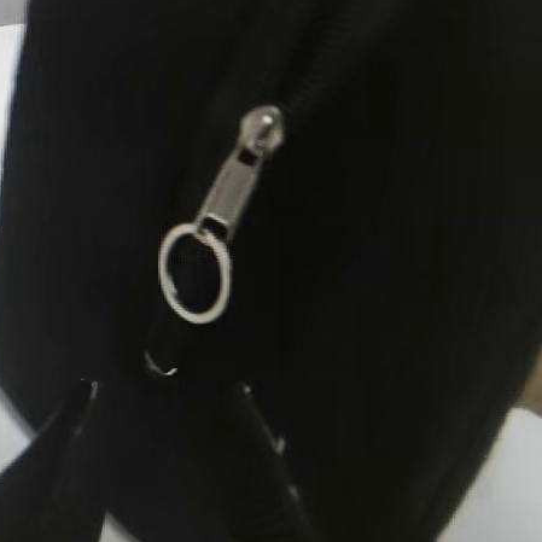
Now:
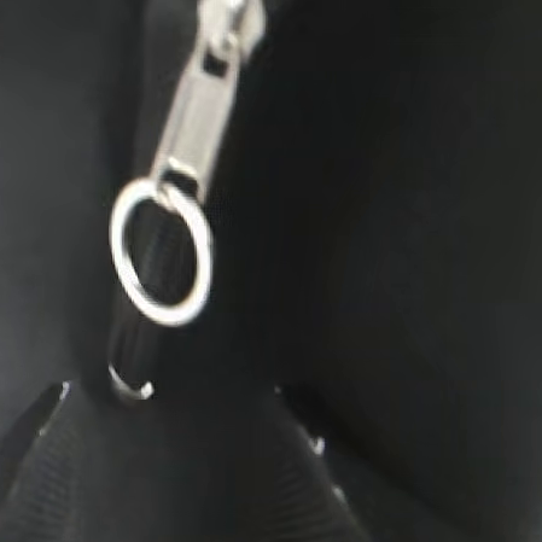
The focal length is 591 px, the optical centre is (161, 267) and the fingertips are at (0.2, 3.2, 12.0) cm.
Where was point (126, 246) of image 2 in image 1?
[169, 267]
